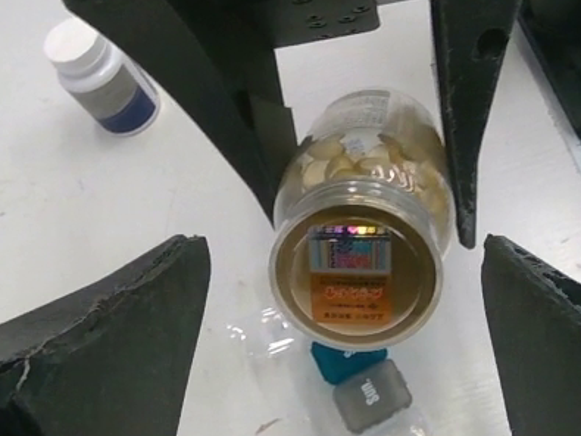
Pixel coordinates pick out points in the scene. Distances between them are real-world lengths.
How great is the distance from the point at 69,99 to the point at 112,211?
11.9 cm

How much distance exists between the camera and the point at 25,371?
7.2 cm

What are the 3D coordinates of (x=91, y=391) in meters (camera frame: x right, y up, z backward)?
(-0.029, -0.025, -0.089)

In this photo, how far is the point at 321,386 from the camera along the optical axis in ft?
1.148

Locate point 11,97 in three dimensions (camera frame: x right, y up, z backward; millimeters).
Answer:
(-236, 102, -503)

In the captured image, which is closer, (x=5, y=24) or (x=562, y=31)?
(x=562, y=31)

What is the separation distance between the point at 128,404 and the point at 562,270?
30.5 cm

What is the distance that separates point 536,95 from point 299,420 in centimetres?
26.7

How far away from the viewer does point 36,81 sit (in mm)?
504

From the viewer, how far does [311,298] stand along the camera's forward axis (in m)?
0.134

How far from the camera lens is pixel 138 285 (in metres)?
0.110

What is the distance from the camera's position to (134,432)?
0.107 meters

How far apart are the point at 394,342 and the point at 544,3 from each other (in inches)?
13.02

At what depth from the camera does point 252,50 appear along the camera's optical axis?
0.574ft

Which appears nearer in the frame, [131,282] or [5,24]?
[131,282]

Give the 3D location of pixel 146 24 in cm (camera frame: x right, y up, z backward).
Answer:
(-3.2, 4.3, -12.7)

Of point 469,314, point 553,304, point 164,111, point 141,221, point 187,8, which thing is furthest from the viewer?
point 164,111

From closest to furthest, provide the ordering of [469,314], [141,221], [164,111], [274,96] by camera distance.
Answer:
[274,96], [469,314], [141,221], [164,111]

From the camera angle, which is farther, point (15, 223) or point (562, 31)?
point (15, 223)

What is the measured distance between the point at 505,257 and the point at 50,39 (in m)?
0.366

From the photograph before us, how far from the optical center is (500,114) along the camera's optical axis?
390mm

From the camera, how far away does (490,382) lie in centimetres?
32.7

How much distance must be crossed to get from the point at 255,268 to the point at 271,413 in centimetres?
9.1
